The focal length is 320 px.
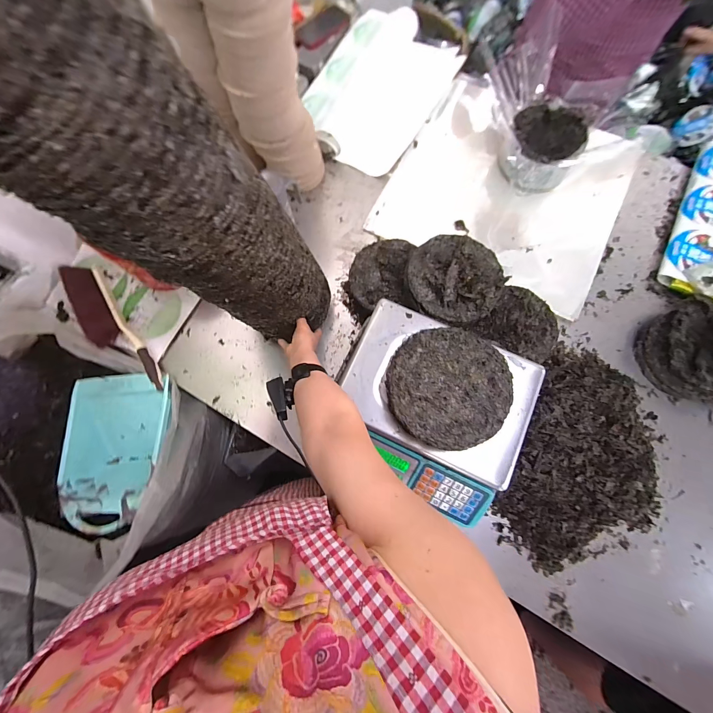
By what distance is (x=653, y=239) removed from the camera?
0.836 meters

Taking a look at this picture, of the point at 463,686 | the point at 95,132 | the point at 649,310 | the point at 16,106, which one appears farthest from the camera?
the point at 649,310

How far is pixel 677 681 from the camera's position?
0.563 metres

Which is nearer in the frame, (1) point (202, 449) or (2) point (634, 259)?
(1) point (202, 449)

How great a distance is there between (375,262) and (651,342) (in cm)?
64.3

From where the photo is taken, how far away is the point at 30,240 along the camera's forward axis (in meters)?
0.696

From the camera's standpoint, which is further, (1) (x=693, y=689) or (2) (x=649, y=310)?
(2) (x=649, y=310)

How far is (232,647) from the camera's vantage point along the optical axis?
0.189m

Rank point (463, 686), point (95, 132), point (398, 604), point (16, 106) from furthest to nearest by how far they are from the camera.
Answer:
1. point (95, 132)
2. point (16, 106)
3. point (398, 604)
4. point (463, 686)

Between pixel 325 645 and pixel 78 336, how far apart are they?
0.820 m

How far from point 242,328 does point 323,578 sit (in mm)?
639

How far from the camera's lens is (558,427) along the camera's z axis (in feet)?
2.027

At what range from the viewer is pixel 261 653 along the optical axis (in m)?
0.178

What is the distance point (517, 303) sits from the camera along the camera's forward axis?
2.320 ft

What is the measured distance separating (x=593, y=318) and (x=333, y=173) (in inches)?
29.78

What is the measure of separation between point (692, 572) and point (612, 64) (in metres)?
1.147

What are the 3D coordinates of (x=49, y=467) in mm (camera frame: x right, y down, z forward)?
(-716, 260, 750)

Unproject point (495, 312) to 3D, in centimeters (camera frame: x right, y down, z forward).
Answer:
(30.6, -9.6, 70.8)

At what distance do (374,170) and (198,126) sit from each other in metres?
0.650

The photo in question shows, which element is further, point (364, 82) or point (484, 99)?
point (484, 99)

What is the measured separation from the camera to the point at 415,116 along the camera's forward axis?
885 millimetres

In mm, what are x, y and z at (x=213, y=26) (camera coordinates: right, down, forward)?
(-239, -551, 538)

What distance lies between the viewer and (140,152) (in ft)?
0.892
